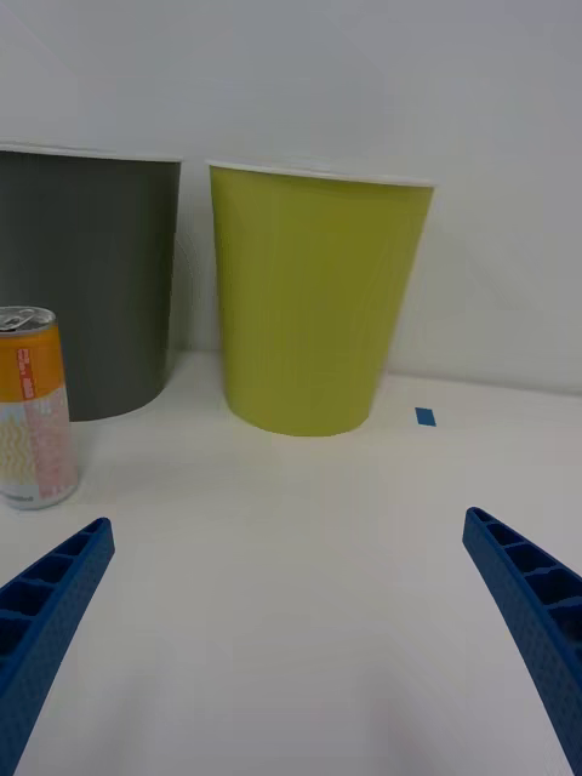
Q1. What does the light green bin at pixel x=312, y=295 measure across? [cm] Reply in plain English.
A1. The estimated width of the light green bin at pixel x=312, y=295 is 16.6 centimetres.

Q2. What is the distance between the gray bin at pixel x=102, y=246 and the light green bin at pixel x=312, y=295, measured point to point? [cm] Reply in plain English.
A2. Between the gray bin at pixel x=102, y=246 and the light green bin at pixel x=312, y=295, the distance is 17.1 centimetres.

